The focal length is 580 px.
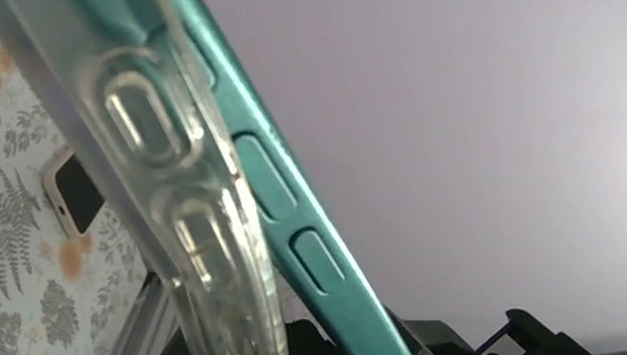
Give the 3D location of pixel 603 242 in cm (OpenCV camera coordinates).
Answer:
(36.4, 8.1, 78.9)

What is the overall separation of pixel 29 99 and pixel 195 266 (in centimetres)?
54.3

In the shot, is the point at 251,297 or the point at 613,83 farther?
the point at 613,83

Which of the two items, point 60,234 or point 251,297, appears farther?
point 60,234

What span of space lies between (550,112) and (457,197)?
0.487ft

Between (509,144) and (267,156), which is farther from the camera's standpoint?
(509,144)

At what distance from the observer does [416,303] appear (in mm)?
826

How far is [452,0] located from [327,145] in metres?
0.22

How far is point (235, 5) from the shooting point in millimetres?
655

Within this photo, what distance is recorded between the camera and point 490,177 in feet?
2.46

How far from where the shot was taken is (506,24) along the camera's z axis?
673mm

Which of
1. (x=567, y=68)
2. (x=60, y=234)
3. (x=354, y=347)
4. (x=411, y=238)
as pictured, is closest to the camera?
(x=354, y=347)

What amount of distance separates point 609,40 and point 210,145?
72.4 cm

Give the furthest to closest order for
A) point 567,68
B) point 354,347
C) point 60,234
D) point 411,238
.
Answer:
point 411,238, point 567,68, point 60,234, point 354,347

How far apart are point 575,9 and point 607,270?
34.6 centimetres

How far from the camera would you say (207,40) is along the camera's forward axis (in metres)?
0.06

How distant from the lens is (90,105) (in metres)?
0.06

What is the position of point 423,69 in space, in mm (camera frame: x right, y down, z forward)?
(126, -127, 693)

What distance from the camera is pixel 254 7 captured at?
65.6 cm

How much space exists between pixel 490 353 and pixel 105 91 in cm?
17.1

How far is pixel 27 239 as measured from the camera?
1.583 feet

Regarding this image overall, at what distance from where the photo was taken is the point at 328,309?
80 millimetres

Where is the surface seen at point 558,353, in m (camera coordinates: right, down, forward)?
(0.074, 0.053, 0.190)
